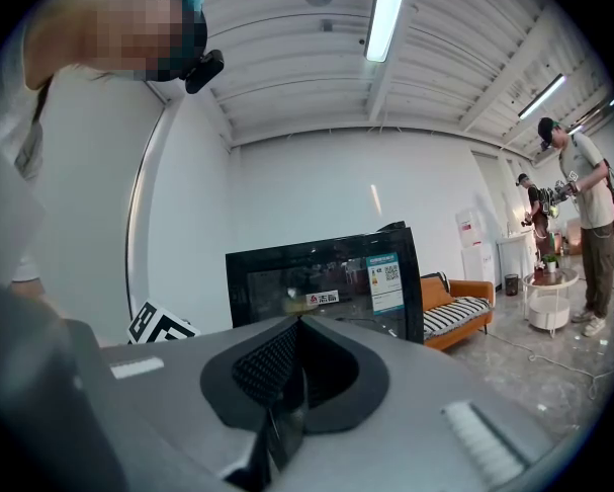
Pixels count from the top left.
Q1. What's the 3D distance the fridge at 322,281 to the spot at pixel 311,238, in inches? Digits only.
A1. 53.9

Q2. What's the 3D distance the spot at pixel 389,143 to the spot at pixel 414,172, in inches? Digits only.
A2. 20.8

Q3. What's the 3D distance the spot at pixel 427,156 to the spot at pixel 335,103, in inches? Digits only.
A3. 57.9

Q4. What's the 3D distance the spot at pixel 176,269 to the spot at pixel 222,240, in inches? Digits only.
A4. 26.6

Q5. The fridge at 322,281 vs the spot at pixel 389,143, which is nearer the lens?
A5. fridge at 322,281

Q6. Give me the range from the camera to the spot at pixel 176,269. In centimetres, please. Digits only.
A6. 82.4

